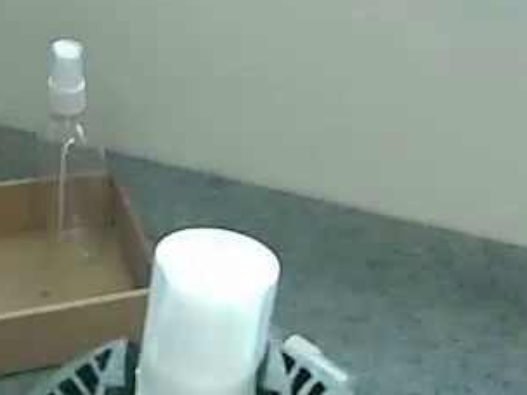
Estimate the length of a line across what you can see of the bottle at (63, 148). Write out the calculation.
Actual size: about 3.4 cm
Edge pixels: (40, 152), (95, 145)
Size in pixels = sqrt((95 - 40)^2 + (152 - 145)^2) = 55 px
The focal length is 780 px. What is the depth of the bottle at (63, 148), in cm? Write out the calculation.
Depth = focal length * actual size / size in pixels = 780 * 3.4 / 55 = 48.2 cm
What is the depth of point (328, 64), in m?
0.540
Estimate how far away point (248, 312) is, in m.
0.115
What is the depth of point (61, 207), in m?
0.512
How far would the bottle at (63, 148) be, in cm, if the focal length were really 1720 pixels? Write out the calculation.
Depth = focal length * actual size / size in pixels = 1720 * 3.4 / 55 = 106.3 cm
